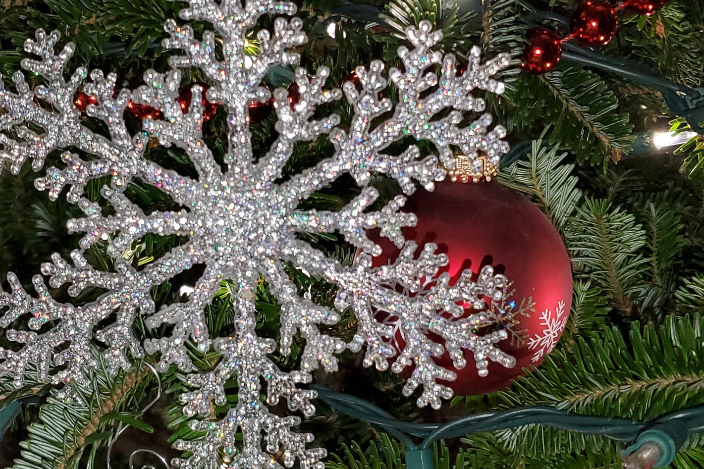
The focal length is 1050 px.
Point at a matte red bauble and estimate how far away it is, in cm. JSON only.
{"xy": [511, 254], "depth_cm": 27.3}
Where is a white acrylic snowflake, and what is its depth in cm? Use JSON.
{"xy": [243, 212], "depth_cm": 26.3}
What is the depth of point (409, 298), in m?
0.262
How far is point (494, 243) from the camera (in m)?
0.273
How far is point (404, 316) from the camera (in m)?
0.261
